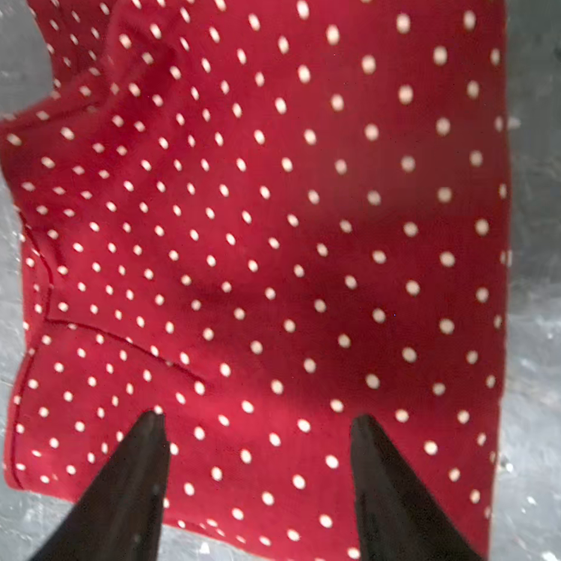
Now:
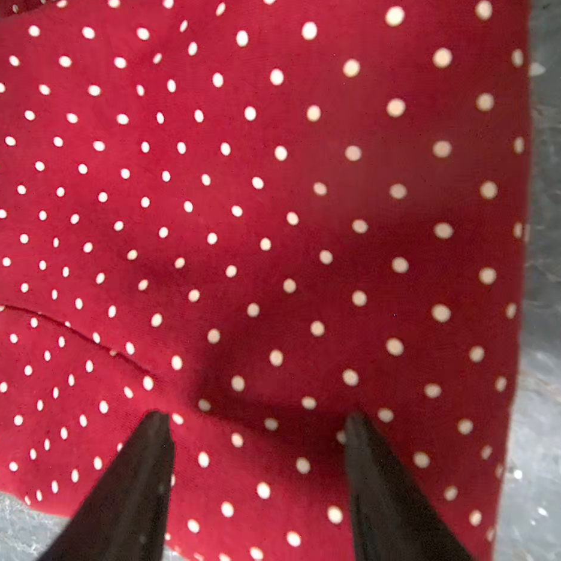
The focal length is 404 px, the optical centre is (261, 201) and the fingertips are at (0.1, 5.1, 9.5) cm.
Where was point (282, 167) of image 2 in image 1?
[315, 207]
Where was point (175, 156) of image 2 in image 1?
[218, 197]
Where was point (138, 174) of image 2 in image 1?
[187, 211]
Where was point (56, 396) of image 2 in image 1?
[115, 403]
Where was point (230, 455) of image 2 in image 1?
[269, 452]
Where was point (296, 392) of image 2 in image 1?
[326, 394]
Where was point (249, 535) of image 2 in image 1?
[286, 520]
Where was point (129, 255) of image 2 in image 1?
[184, 280]
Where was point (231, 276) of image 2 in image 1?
[270, 297]
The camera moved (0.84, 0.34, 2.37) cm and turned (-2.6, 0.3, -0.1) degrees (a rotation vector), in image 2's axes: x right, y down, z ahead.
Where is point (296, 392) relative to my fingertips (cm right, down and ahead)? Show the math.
Same point in image 1: (326, 394)
Lens distortion: small, but non-square pixels can throw off triangulation
Estimated depth ≈ 10.5 cm
Right of the camera ≈ 0.9 cm
Down from the camera ≈ 4.6 cm
Offset = (right, down, depth) − fingertips = (0.9, 4.6, 10.5) − (0.1, 5.1, 9.5) = (0.8, -0.5, 1.0) cm
Between the fingers? maybe
